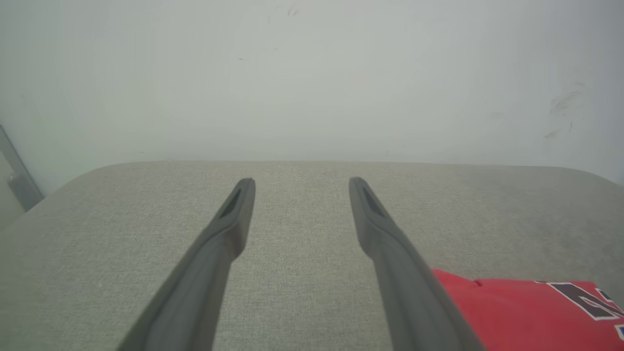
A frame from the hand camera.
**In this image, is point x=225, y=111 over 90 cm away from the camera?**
nope

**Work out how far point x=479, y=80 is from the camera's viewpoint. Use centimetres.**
About 56.3 cm.

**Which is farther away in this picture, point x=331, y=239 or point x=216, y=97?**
Point x=216, y=97, it's more distant.

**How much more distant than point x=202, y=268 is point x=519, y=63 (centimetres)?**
My estimate is 48.2 cm.

